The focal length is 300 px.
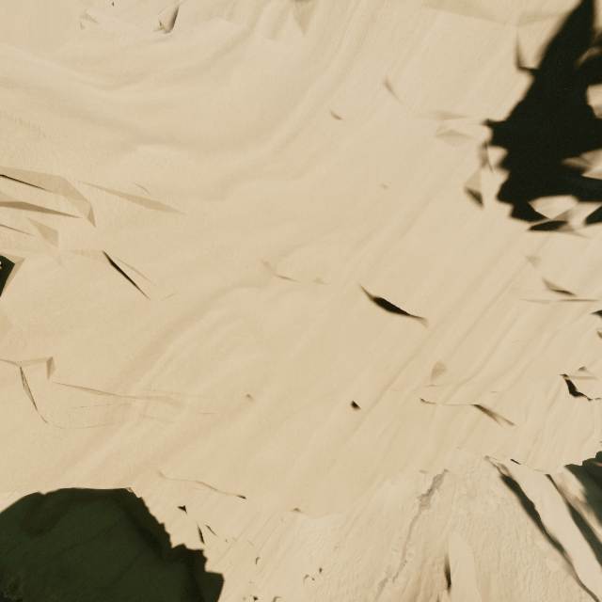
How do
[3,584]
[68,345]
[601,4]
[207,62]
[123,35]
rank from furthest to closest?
1. [3,584]
2. [601,4]
3. [207,62]
4. [123,35]
5. [68,345]

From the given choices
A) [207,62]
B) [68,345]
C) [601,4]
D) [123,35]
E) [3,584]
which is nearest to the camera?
[68,345]

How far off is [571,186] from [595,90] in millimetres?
1997

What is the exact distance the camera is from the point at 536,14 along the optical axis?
6.76 metres

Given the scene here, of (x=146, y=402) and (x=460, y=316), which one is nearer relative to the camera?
(x=146, y=402)

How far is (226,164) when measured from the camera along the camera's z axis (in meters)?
5.89

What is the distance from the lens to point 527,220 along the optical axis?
8.22 metres

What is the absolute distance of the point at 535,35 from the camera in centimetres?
693

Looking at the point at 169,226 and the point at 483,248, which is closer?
the point at 169,226

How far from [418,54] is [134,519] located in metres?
25.1

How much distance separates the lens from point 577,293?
8.32 m

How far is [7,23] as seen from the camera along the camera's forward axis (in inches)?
547

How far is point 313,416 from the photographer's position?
7.10 meters

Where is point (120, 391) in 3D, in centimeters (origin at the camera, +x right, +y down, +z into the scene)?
(-283, 142, 472)

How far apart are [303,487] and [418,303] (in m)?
5.30

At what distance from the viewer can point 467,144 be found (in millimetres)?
8031

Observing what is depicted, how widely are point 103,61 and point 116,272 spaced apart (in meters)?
3.55

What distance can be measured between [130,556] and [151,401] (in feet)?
62.1

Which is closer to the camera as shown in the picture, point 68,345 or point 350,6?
point 68,345

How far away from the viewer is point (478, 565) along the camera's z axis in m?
21.1

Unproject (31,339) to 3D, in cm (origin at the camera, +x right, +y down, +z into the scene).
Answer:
(-395, 56, 441)

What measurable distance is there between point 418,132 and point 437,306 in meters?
4.53

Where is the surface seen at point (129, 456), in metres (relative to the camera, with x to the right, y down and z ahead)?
(-3.07, 2.79, 5.39)
